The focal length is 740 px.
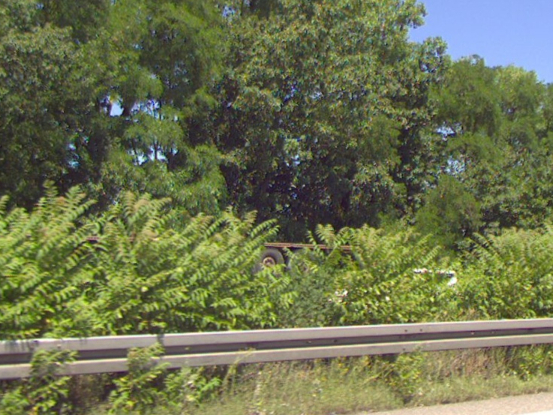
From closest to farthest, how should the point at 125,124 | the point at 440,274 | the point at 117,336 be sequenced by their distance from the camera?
the point at 117,336
the point at 440,274
the point at 125,124

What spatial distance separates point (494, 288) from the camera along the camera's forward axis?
10.1 metres

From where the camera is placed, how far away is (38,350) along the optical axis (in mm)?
5666

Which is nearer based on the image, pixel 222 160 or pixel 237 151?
pixel 237 151

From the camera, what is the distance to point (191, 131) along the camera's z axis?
4538 centimetres

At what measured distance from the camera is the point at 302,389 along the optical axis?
7.02 metres

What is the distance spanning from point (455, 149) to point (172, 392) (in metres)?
47.7

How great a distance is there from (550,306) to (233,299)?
199 inches

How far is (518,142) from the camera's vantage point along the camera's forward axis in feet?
195

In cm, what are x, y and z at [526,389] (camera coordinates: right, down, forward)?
(270, 190, 811)

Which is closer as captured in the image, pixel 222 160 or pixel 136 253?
pixel 136 253

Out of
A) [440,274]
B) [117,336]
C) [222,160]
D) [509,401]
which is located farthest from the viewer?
[222,160]

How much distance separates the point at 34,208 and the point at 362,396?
356 cm

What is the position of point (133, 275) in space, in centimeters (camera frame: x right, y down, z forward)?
(-133, 60, 675)

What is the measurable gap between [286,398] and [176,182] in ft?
94.8

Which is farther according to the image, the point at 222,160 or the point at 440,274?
the point at 222,160

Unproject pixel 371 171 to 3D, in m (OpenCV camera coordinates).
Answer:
(4.76, -1.73, 37.95)

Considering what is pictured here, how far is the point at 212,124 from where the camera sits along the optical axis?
40916 millimetres

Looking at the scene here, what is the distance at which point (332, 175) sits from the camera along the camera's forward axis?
37.2 meters

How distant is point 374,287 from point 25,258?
3855mm

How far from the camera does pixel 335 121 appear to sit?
1550 inches

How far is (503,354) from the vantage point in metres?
9.29

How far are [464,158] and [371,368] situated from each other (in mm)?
44238
